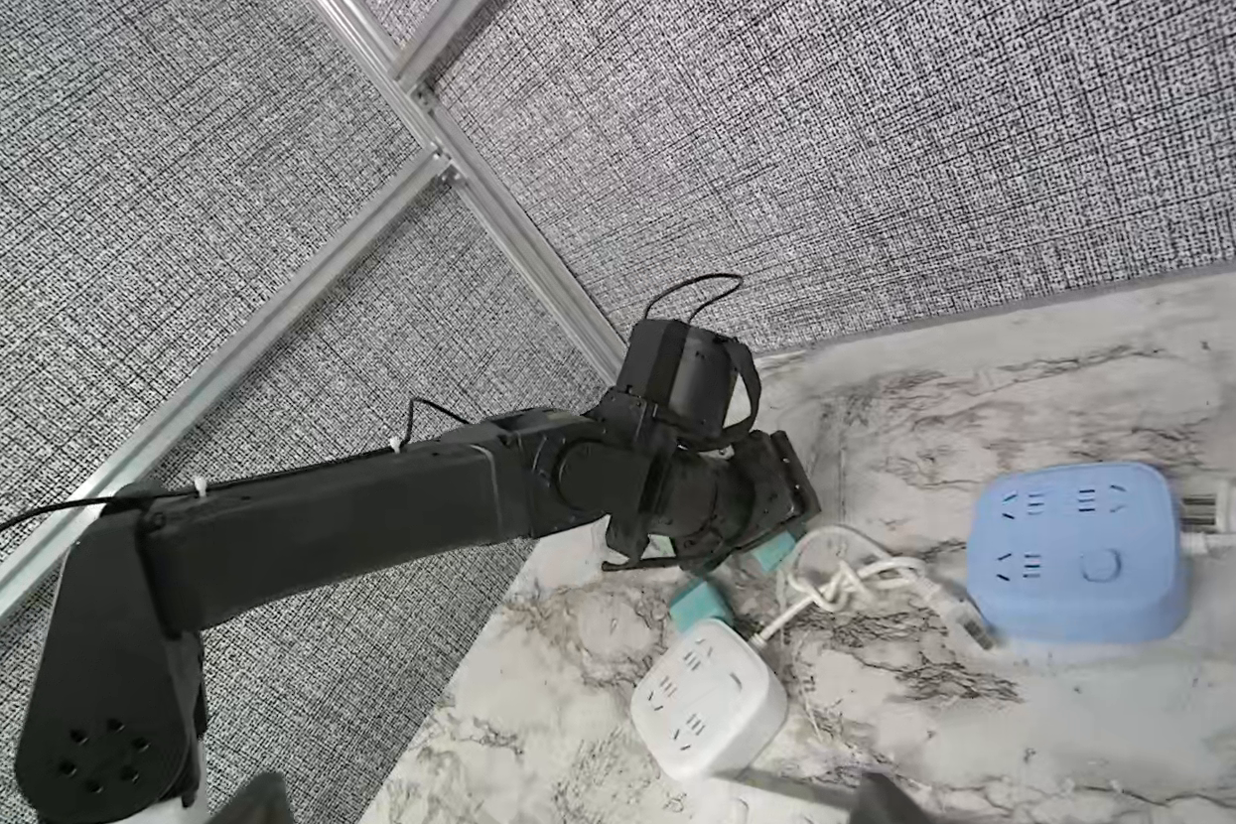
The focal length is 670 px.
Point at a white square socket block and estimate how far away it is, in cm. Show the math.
Location: (706, 706)
Opposite edges: (655, 759), (757, 656)
Size in pixels = √((757 - 655)² + (759 - 656)²) = 145 px
Physical size ≈ 10.0 cm
Depth = focal length · physical size / size in pixels = 670 · 10.0 / 145 = 46.2 cm
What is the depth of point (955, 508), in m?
0.484
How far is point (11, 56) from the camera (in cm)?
62.4
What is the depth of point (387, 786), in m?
0.722
